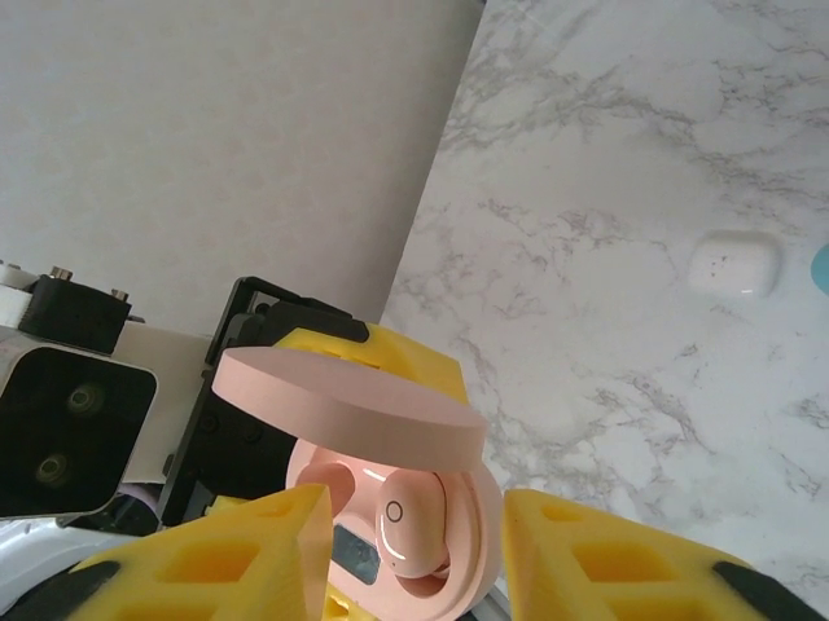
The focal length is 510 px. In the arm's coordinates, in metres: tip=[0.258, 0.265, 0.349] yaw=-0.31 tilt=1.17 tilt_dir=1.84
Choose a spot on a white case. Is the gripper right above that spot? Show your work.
White case: pixel (733, 264)
Where the gripper would land: (454, 510)
Gap right in the image: about -0.038 m (measured parallel to the ground, though from here the point appears right of the landing spot)
Gap up in the image: about 0.186 m
Image right, in the arm's axes = (cos(yaw), sin(yaw)) = (cos(-0.31), sin(-0.31)) = (0.952, -0.305)
Image up, in the arm's axes = (-sin(yaw), cos(yaw)) = (0.305, 0.952)
Move = gap right * image right + gap up * image up = -0.038 * (0.952, -0.305) + 0.186 * (0.305, 0.952) = (0.021, 0.189) m
Target = tip + move = (0.258, 0.265) + (0.021, 0.189) = (0.279, 0.454) m
Distance to move = sqrt(0.021^2 + 0.189^2) = 0.190 m
Lined up (within 0.02 m)? 0.190 >= 0.02, so no
